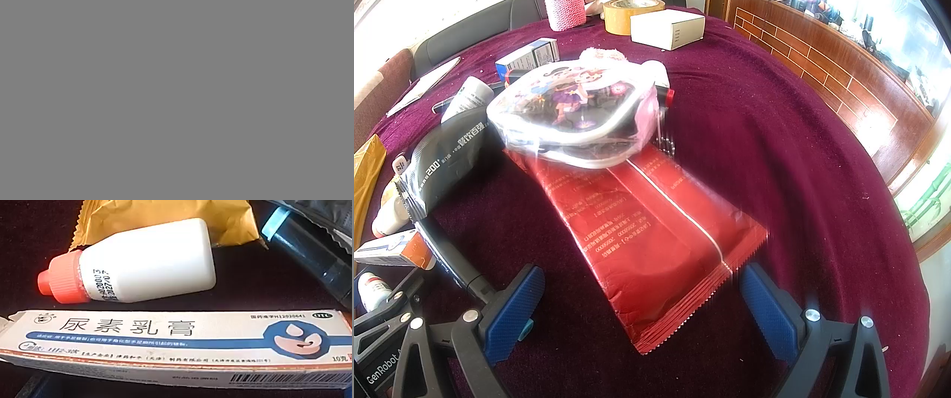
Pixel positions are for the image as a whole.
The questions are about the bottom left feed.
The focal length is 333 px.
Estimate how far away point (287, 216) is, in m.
0.11
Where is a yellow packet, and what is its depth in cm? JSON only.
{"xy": [166, 207], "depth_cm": 12.6}
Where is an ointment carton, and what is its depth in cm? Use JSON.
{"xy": [176, 347], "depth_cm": 9.0}
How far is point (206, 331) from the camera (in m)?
0.10
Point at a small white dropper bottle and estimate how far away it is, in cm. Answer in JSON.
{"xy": [133, 260], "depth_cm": 11.3}
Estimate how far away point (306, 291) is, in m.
0.13
